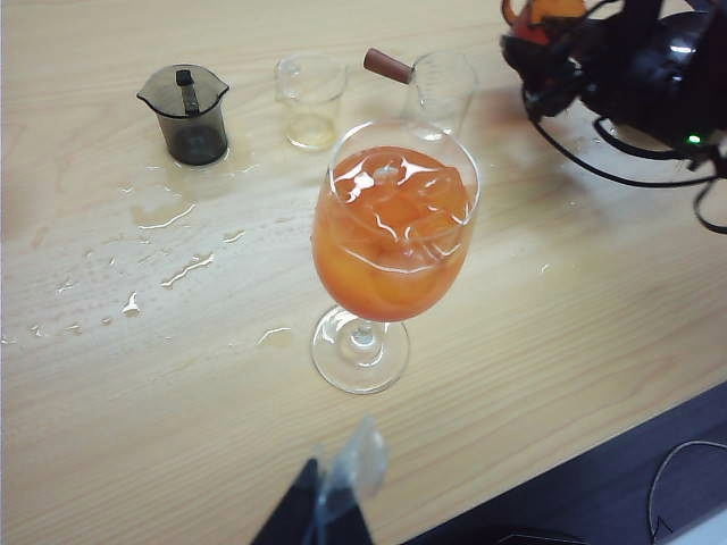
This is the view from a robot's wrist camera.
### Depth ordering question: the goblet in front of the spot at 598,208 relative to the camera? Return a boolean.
True

